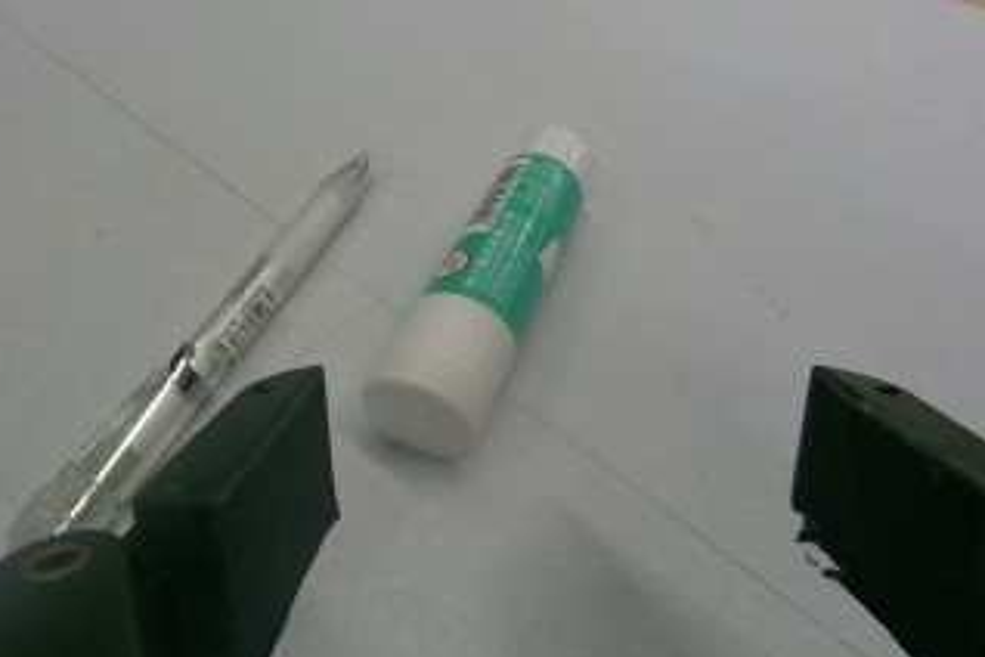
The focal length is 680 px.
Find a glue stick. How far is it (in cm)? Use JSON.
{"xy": [435, 385], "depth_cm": 13.4}
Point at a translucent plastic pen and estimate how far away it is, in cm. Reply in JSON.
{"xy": [78, 500], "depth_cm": 14.0}
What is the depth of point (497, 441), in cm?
15.5
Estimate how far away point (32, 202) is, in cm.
20.0
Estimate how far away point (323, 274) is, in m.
0.185
